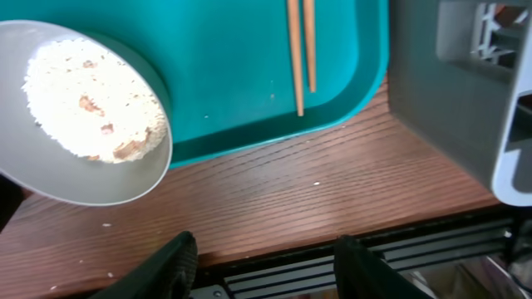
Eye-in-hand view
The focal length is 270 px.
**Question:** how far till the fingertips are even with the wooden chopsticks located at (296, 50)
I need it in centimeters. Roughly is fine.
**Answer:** About 12 cm

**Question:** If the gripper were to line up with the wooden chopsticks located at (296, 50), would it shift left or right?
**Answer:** Right

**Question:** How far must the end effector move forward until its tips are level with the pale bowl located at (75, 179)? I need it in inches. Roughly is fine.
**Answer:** About 4 in

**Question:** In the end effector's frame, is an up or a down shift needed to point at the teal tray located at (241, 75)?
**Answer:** Up

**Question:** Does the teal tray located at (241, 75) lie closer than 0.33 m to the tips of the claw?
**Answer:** Yes

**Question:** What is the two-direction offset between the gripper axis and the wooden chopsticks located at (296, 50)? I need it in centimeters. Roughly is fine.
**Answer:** Right: 2 cm, up: 5 cm

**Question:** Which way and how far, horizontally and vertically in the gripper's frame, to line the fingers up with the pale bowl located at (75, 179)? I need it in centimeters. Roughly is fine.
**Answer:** Left: 14 cm, down: 3 cm

